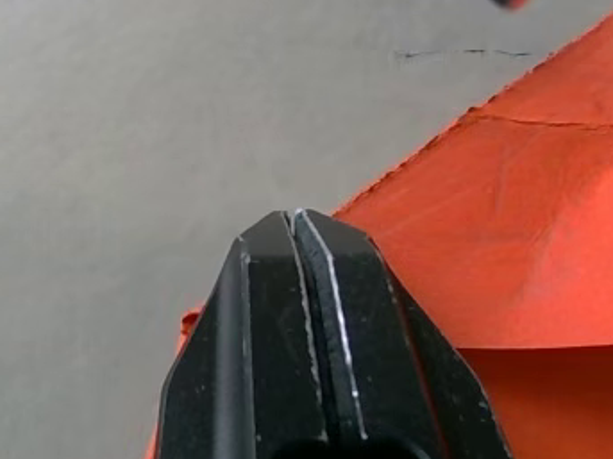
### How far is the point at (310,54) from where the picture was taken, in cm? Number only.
12.2

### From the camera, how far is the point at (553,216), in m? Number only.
0.102

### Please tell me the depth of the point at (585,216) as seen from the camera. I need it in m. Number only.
0.101

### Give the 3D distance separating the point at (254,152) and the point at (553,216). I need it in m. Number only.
0.046

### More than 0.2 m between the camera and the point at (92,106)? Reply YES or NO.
NO

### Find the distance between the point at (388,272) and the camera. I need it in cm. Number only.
7.5

